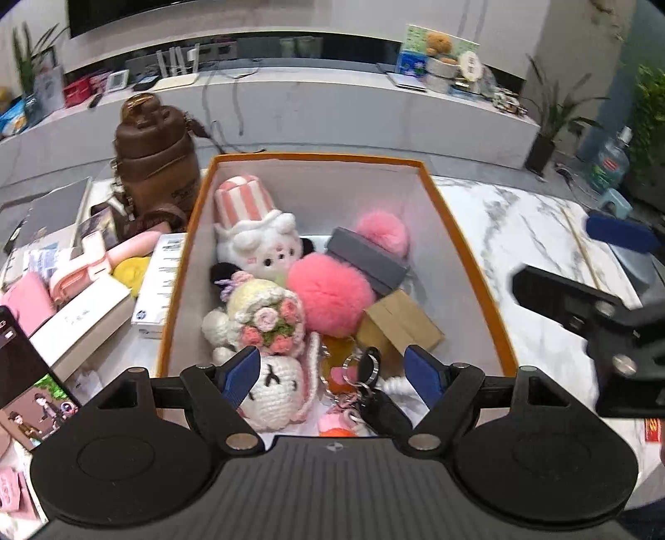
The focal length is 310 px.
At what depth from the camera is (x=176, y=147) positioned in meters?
0.297

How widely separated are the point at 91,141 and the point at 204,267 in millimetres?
1489

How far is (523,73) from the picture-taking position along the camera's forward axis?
1.212 meters

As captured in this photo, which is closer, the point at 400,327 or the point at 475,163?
the point at 400,327

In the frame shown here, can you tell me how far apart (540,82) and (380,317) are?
5.923 feet

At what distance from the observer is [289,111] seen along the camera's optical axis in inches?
45.84

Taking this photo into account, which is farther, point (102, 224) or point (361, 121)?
point (361, 121)

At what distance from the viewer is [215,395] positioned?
8.0cm

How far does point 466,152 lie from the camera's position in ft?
4.538

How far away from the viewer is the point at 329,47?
1.184 metres

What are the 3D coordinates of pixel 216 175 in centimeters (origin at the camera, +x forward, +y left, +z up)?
(27.4, 11.4, 10.0)

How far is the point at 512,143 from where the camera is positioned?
1.334 meters

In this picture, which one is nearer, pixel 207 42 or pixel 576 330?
pixel 576 330

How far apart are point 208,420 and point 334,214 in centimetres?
30.4

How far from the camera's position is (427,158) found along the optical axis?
135.8cm

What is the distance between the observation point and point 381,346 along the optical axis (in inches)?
9.69

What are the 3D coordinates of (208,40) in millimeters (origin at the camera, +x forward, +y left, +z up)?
(1030, 578, 1095)

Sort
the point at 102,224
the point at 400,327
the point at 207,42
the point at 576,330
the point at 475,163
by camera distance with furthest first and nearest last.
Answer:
the point at 475,163, the point at 207,42, the point at 102,224, the point at 400,327, the point at 576,330

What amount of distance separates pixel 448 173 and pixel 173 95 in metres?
1.262

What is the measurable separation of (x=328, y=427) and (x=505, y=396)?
0.183 meters

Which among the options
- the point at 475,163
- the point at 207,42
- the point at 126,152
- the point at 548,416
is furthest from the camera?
the point at 475,163

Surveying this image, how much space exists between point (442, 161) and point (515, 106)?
0.541m

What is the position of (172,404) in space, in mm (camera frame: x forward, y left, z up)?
(85, 52, -41)
